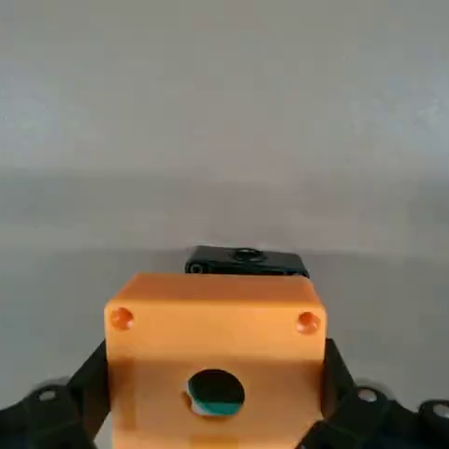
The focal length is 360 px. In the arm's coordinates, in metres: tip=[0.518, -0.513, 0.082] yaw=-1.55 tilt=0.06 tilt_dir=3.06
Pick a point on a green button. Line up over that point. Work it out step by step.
Green button: at (216, 406)
Spot straight below the gripper: (220, 347)
Gap right in the image ≈ 0.000 m
Gap up in the image ≈ -0.008 m
Image right, in the arm's axes = (cos(yaw), sin(yaw)) = (cos(-1.55), sin(-1.55)) = (0.021, -1.000)
Image up, in the arm's axes = (-sin(yaw), cos(yaw)) = (1.000, 0.021)
Move = gap right * image right + gap up * image up = 0.000 * (0.021, -1.000) + (-0.008) * (1.000, 0.021) = (-0.008, 0.000) m
Target = tip + move = (0.518, -0.513) + (-0.008, 0.000) = (0.510, -0.513) m
Length of the move = sqrt((-0.008)^2 + 0.000^2) = 0.008 m
Already lined up (within 0.02 m)? 0.008 < 0.02, so yes
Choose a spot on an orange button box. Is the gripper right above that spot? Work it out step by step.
Orange button box: at (216, 360)
Spot straight below the gripper: (220, 347)
Gap right in the image ≈ 0.000 m
Gap up in the image ≈ 0.011 m, after correcting for the viewing angle (in raw pixels, the point is below the landing spot)
Image right, in the arm's axes = (cos(yaw), sin(yaw)) = (cos(-1.55), sin(-1.55)) = (0.021, -1.000)
Image up, in the arm's axes = (-sin(yaw), cos(yaw)) = (1.000, 0.021)
Move = gap right * image right + gap up * image up = 0.000 * (0.021, -1.000) + 0.011 * (1.000, 0.021) = (0.011, 0.000) m
Target = tip + move = (0.518, -0.513) + (0.011, 0.000) = (0.529, -0.513) m
Length of the move = sqrt(0.011^2 + 0.000^2) = 0.011 m
Lined up (within 0.02 m)? 0.011 < 0.02, so yes
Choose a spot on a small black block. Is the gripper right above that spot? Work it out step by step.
Small black block: at (247, 262)
Spot straight below the gripper: (220, 347)
Gap right in the image ≈ 0.010 m
Gap up in the image ≈ 0.022 m
Image right, in the arm's axes = (cos(yaw), sin(yaw)) = (cos(-1.55), sin(-1.55)) = (0.021, -1.000)
Image up, in the arm's axes = (-sin(yaw), cos(yaw)) = (1.000, 0.021)
Move = gap right * image right + gap up * image up = 0.010 * (0.021, -1.000) + 0.022 * (1.000, 0.021) = (0.022, -0.010) m
Target = tip + move = (0.518, -0.513) + (0.022, -0.010) = (0.540, -0.523) m
Length of the move = sqrt(0.022^2 + (-0.010)^2) = 0.024 m
Lined up (within 0.02 m)? 0.024 >= 0.02, so no
